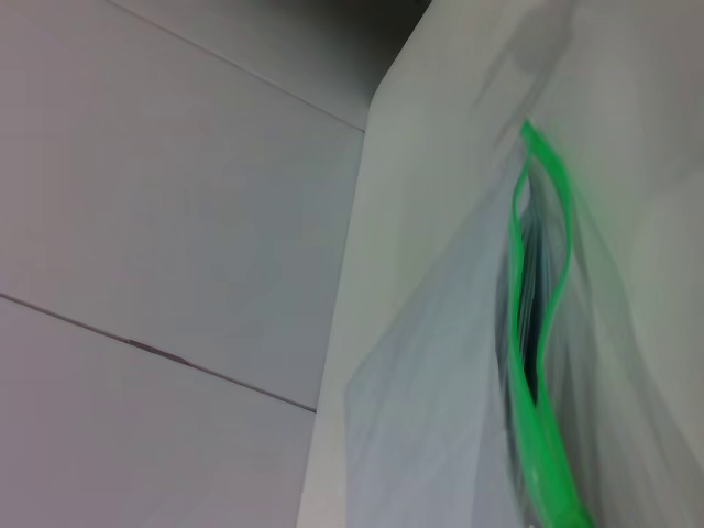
### Can you estimate how far pixel <91, 403> is from the bag at <441, 397>? Use a full sentence.
The real-world distance between the bag at <441, 397> and pixel <91, 403> is approximately 26.7 cm.

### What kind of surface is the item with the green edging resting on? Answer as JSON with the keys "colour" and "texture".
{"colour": "off-white", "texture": "smooth"}

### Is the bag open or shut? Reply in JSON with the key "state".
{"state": "open"}

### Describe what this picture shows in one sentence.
A pale plastic bag with a bright green strip along its mouth lies on a light surface, next to pale flat panels with thin dark seams.

